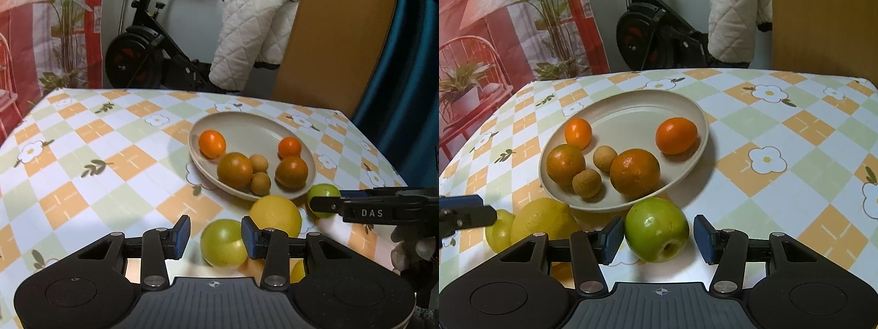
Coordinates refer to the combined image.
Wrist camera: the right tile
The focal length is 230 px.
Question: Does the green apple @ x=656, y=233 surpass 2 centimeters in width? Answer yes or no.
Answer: yes

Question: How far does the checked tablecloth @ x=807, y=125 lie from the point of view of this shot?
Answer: 24.1 centimeters

